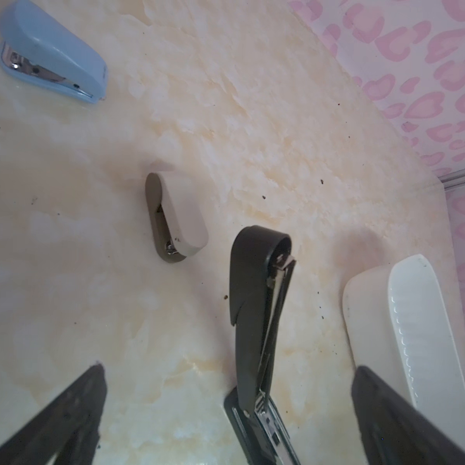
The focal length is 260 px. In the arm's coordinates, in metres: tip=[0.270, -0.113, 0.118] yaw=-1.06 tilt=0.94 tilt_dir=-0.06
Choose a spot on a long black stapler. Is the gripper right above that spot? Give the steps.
Long black stapler: pixel (263, 264)
Where the gripper would land: (127, 349)
Gap right in the image ≈ 0.028 m
Gap up in the image ≈ 0.044 m
Image right, in the arm's axes = (cos(yaw), sin(yaw)) = (cos(-1.06), sin(-1.06)) = (0.489, -0.872)
Image up, in the arm's axes = (-sin(yaw), cos(yaw)) = (0.872, 0.489)
Move = gap right × image right + gap up × image up = 0.028 × (0.489, -0.872) + 0.044 × (0.872, 0.489) = (0.052, -0.003) m
Goal = tip + move = (0.270, -0.113) + (0.052, -0.003) = (0.322, -0.116) m
Length of the move = √(0.052² + (-0.003)²) = 0.052 m
Lined up (within 0.02 m)? 0.052 ≥ 0.02, so no
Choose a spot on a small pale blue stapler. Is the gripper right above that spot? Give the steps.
Small pale blue stapler: pixel (46, 57)
Where the gripper would land: (127, 349)
Gap right in the image ≈ -0.074 m
Gap up in the image ≈ 0.164 m
Image right, in the arm's axes = (cos(yaw), sin(yaw)) = (cos(-1.06), sin(-1.06)) = (0.489, -0.872)
Image up, in the arm's axes = (-sin(yaw), cos(yaw)) = (0.872, 0.489)
Move = gap right × image right + gap up × image up = -0.074 × (0.489, -0.872) + 0.164 × (0.872, 0.489) = (0.107, 0.145) m
Goal = tip + move = (0.270, -0.113) + (0.107, 0.145) = (0.377, 0.032) m
Length of the move = √(0.107² + 0.145²) = 0.180 m
Lined up (within 0.02 m)? 0.180 ≥ 0.02, so no
